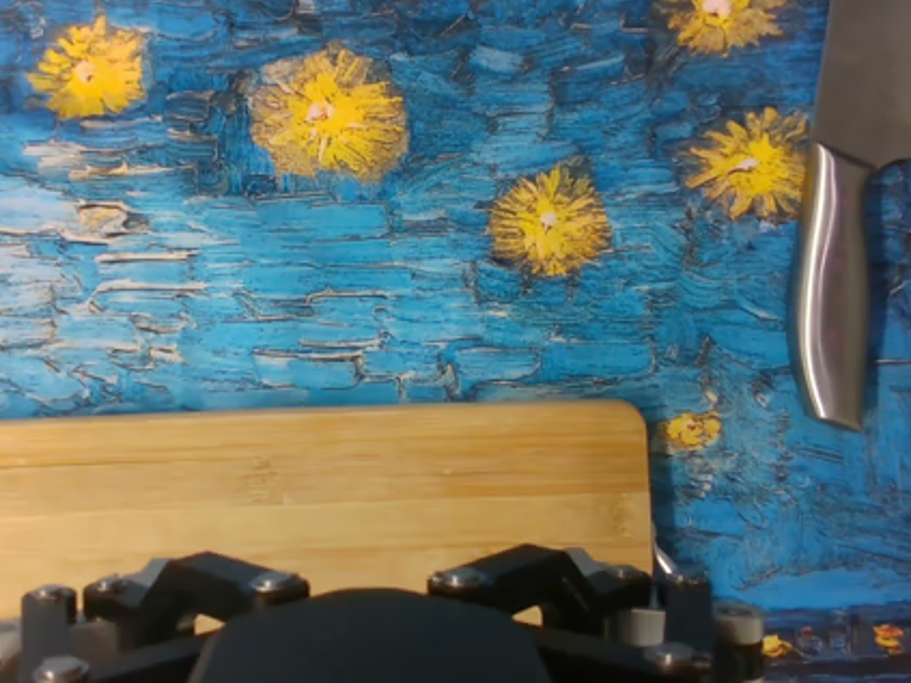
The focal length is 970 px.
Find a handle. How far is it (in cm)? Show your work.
Location: (828, 272)
Edges: (829, 420), (833, 151)
Span in the image = √((833 − 829)² + (420 − 151)²) = 269 px
Real span ≈ 11.5 cm
Distance = focal length × real span ÷ span in the image = 970 × 11.5 ÷ 269 = 41.5 cm
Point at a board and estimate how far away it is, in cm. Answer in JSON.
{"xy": [349, 496], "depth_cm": 40.9}
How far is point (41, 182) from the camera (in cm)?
42.2
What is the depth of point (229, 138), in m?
0.424
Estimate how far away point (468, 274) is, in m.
0.427
